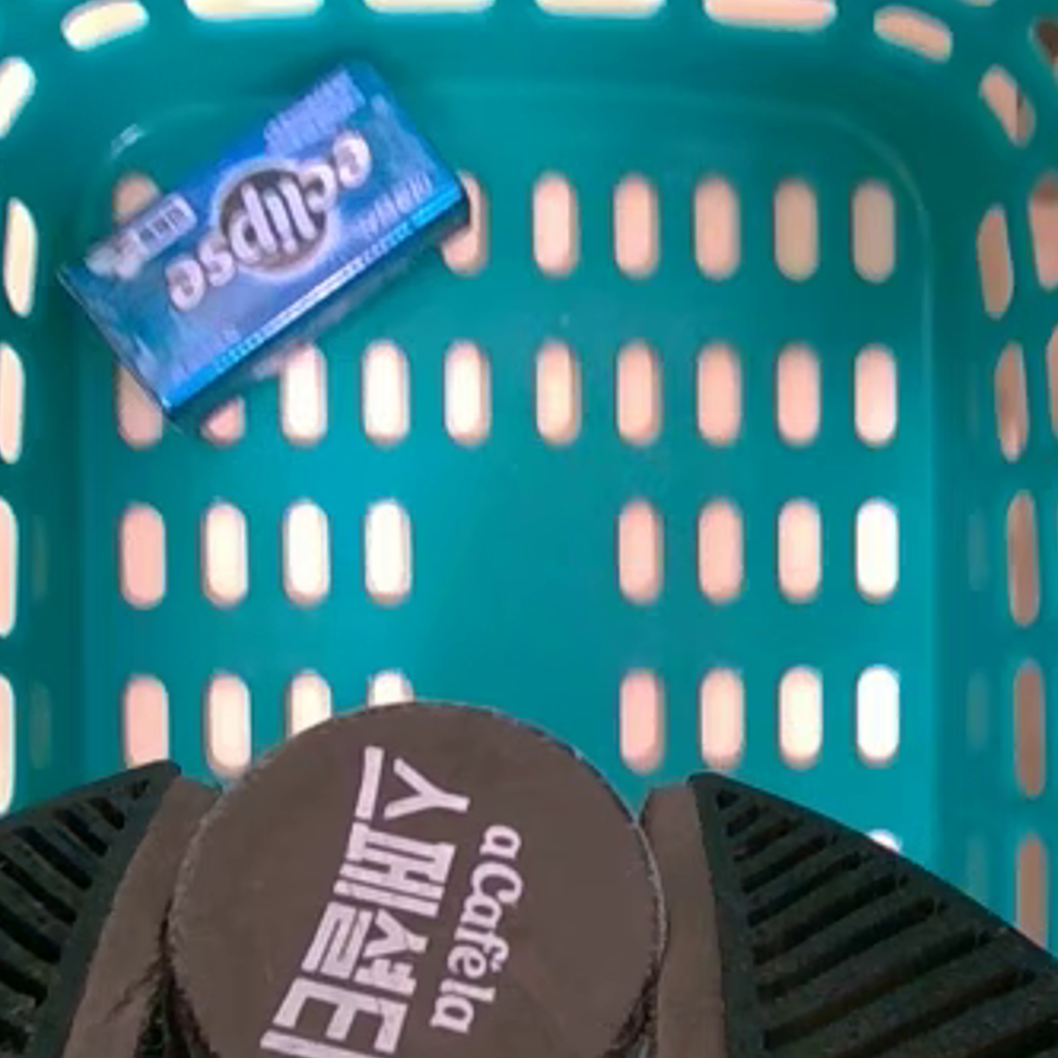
| the blue packet major axis length | 7cm |
| true width of the blue packet | 4cm |
